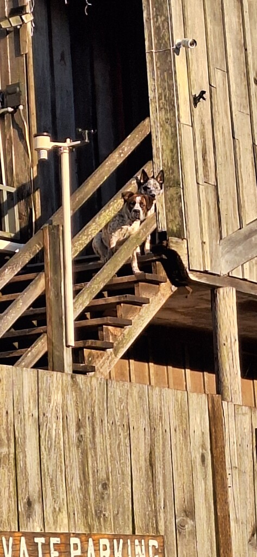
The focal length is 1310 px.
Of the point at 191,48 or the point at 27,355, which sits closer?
the point at 27,355

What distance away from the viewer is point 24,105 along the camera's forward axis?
12289mm

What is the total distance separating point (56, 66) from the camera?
42.3ft

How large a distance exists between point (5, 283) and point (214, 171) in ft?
9.35

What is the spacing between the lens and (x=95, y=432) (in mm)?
8328

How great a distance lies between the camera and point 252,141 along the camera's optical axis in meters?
12.1

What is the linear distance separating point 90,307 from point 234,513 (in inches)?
81.2

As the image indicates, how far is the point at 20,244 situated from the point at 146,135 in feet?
5.70

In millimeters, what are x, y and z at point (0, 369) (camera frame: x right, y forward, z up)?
(-729, 7465, -517)

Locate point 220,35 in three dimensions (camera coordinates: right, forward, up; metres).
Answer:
(0.83, 11.82, 2.20)

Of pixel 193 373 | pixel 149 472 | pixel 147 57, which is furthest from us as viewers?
pixel 193 373

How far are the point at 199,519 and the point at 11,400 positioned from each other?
7.80ft

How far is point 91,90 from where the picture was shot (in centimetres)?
1315

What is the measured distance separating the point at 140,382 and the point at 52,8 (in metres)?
3.83

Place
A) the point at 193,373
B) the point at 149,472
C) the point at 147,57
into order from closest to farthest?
the point at 149,472 < the point at 147,57 < the point at 193,373

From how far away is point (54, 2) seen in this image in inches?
512

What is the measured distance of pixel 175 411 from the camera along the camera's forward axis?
920 centimetres

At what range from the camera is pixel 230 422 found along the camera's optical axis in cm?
1001

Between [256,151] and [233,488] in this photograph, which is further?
[256,151]

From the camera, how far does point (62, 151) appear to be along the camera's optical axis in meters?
8.63

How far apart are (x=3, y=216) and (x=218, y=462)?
11.8ft

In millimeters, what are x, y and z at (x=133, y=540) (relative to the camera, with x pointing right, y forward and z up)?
(35, 8508, -1702)

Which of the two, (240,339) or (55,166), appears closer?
(55,166)
